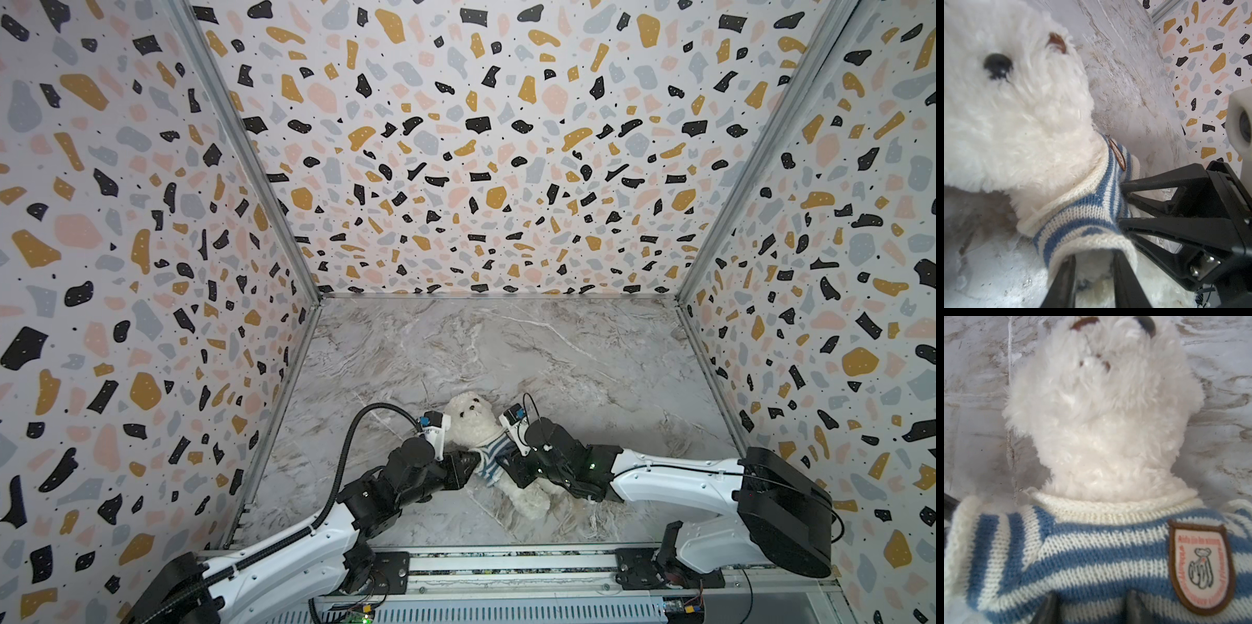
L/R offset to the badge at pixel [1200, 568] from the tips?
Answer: right 4.8cm
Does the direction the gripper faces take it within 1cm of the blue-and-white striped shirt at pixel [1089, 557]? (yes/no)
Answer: no
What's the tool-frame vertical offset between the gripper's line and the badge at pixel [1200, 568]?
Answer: up 2.0cm
